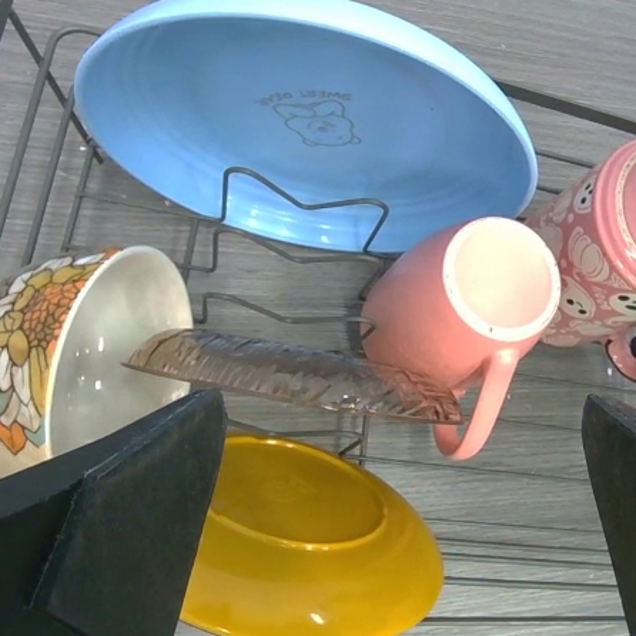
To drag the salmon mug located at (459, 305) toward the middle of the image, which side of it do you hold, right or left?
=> Left.
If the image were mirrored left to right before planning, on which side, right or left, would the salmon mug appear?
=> Left.
